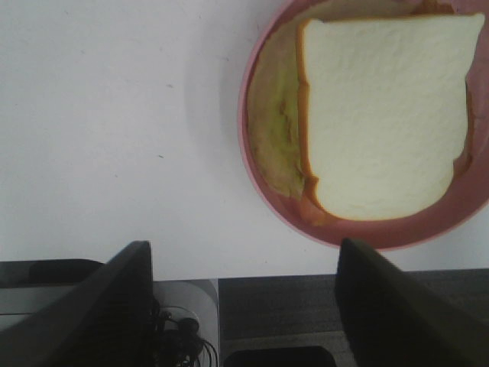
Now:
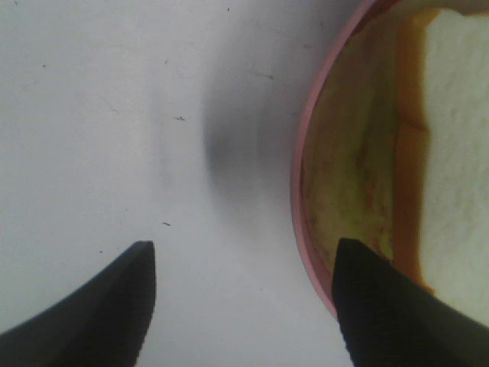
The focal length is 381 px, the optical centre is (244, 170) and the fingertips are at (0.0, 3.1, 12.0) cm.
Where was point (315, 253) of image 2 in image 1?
[257, 171]
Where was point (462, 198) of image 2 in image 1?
[330, 122]
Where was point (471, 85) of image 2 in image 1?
[329, 60]
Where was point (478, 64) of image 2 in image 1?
[333, 49]
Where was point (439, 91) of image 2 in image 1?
[313, 63]
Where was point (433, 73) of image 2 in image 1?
[309, 54]
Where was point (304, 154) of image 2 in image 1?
[247, 106]
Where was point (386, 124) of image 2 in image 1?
[293, 86]
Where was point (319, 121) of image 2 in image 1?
[256, 85]
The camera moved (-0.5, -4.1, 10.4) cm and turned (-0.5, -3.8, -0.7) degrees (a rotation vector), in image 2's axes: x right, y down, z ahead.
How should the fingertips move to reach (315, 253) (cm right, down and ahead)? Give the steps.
In image 1: (257, 171)
Lens distortion: small
Without the rotation = (257, 171) rotated by (0.5, 3.8, 0.7) degrees = (282, 168)
Disparity in y = 168 - 253 = -85 px
Pixels from centre = 168 - 170 = -2 px
Depth = (focal length × move down - pixels from centre × move ahead) / disparity = (381 × (-4.1) - (-2) × 10.4) / (-85) = (-1562.1 - (-20.8)) / (-85) = -1541.3 / (-85) = 18.1 cm
Right of the camera = (x - centre x) × depth / focal length = (315 - 244) × 18.1 / 381 = 3.4 cm
Down from the camera = (y - centre y) × depth / focal length = (253 - 170) × 18.1 / 381 = 3.9 cm
From the fingertips = (right, down, depth) - fingertips = (3.4, 3.9, 18.1) - (0.0, 3.1, 12.0) = (3.4, 0.8, 6.1) cm
Between the fingers? no
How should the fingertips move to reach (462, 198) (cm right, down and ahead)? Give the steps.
In image 1: (330, 122)
Lens distortion: small
Without the rotation = (330, 122) rotated by (0.5, 3.8, 0.7) degrees = (358, 119)
Disparity in x = 358 - 462 = -104 px
Pixels from centre = 358 - 244 = 114 px
Depth = (focal length × move right - pixels from centre × move ahead) / disparity = (381 × (-0.5) - 114 × 10.4) / (-104) = (-190.5 - 1185.6) / (-104) = -1376.1 / (-104) = 13.2 cm
Right of the camera = (x - centre x) × depth / focal length = (462 - 244) × 13.2 / 381 = 7.6 cm
Down from the camera = (y - centre y) × depth / focal length = (198 - 170) × 13.2 / 381 = 1.0 cm
From the fingertips = (right, down, depth) - fingertips = (7.6, 1.0, 13.2) - (0.0, 3.1, 12.0) = (7.6, -2.1, 1.2) cm
Between the fingers? no
